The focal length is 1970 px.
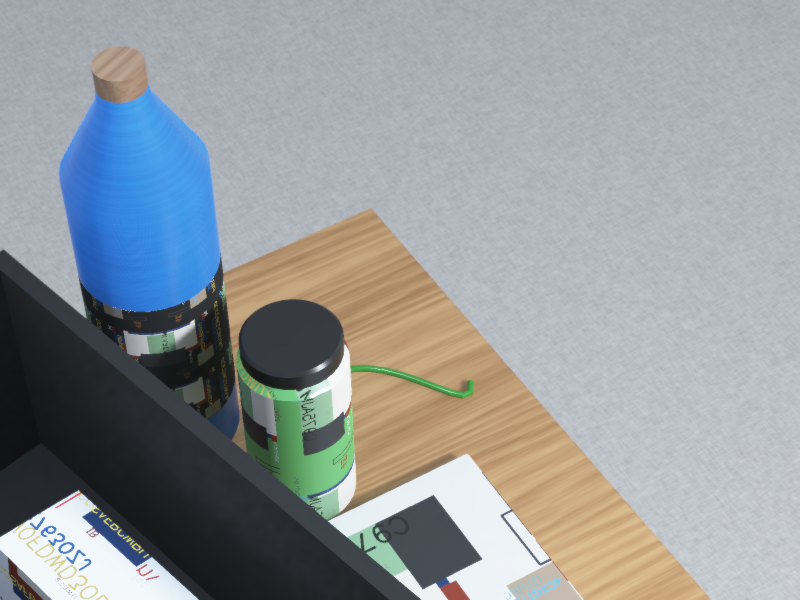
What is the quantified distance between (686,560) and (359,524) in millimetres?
1186

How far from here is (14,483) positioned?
1283mm

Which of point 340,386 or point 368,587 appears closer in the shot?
point 368,587

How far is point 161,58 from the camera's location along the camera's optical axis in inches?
118.43

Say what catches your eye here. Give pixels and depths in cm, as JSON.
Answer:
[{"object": "bottle", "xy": [150, 237], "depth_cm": 113.4}]

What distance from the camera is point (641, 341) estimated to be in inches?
102.40

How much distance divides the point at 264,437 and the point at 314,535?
6.30 inches

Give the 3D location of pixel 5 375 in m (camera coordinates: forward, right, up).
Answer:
(1.241, -0.249, -0.048)

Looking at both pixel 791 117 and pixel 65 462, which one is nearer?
pixel 65 462

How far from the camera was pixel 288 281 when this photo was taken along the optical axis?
1.406 metres

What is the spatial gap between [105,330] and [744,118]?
1847mm

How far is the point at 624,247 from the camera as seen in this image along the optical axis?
2.719 meters

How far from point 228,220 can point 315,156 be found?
17.6 centimetres

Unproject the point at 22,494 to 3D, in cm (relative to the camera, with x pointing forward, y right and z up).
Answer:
(127.7, -24.5, -12.6)

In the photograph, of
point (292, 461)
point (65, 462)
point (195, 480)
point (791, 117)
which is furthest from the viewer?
point (791, 117)

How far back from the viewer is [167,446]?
113.5cm

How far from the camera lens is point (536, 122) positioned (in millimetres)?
2896

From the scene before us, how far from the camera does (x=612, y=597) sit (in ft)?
3.999
